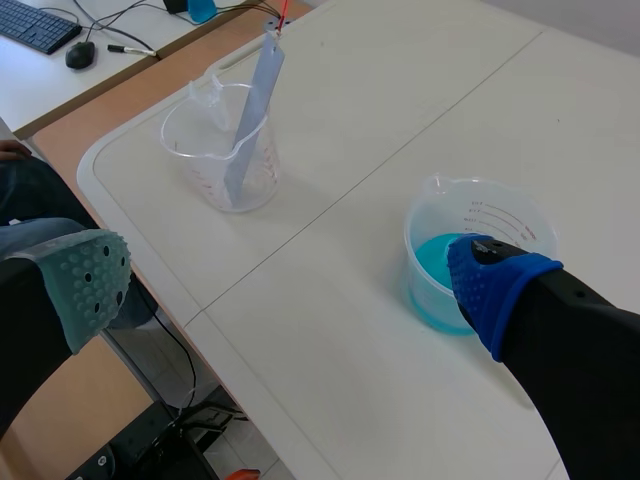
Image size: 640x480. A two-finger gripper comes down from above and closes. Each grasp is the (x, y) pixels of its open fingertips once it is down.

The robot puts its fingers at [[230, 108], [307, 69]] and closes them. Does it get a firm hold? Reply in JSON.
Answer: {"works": true}

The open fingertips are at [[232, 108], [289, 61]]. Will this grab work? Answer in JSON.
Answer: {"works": true}

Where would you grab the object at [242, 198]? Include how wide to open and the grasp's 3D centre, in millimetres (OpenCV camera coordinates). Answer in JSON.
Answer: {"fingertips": [[217, 128], [296, 71]], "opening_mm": 81, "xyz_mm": [-51, -106, 299]}

